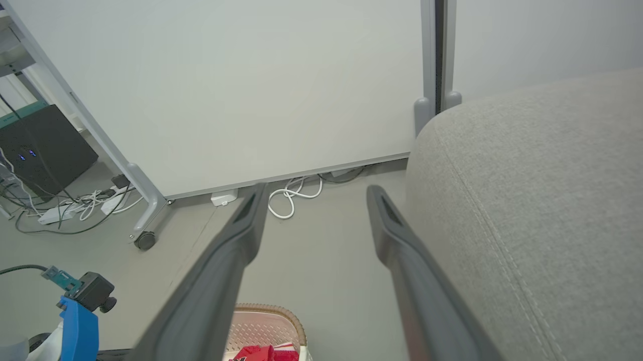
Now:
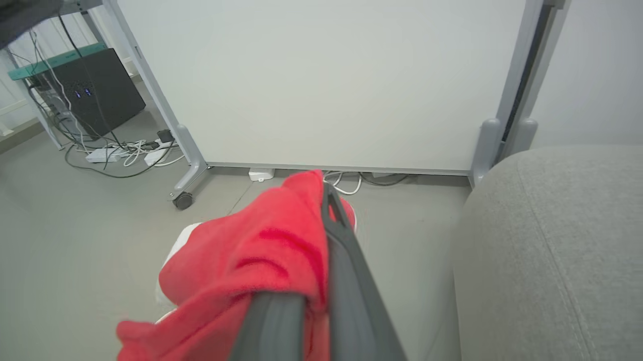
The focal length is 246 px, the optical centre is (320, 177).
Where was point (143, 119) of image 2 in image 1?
[97, 170]
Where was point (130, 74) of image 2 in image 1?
[79, 129]
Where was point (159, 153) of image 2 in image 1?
[117, 199]
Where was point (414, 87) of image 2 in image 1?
[345, 82]
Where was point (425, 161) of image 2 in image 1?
[374, 150]
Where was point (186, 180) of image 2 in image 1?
[145, 218]
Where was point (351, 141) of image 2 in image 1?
[302, 145]
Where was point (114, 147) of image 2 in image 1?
[68, 204]
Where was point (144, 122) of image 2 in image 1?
[98, 173]
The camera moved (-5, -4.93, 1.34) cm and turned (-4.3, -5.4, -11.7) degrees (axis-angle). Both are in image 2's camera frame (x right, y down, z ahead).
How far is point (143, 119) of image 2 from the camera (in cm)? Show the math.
In image 1: (97, 170)
Lens distortion: too large to triangulate
Estimated depth ≈ 177.1 cm
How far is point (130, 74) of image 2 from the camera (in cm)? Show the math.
In image 1: (79, 129)
Lens distortion: too large to triangulate
Estimated depth ≈ 200.8 cm
